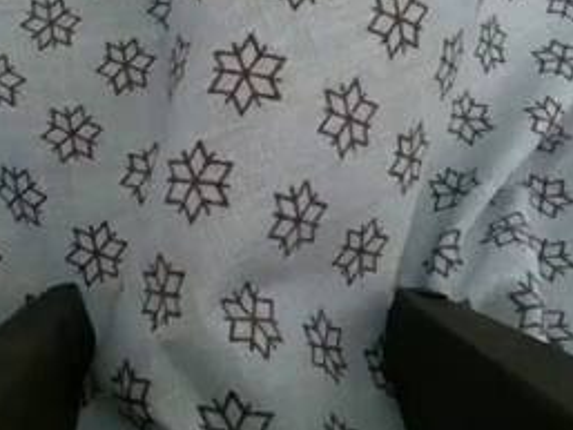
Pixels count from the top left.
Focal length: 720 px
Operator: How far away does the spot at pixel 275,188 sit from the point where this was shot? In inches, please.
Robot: 3.6 inches
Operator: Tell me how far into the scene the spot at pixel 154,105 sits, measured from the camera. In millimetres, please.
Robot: 107 millimetres
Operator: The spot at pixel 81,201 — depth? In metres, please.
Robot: 0.103 metres
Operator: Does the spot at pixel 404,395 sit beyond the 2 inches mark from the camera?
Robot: yes
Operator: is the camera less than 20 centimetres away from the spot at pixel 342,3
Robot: yes
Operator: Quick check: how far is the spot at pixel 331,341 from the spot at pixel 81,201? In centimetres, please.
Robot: 4.0 centimetres
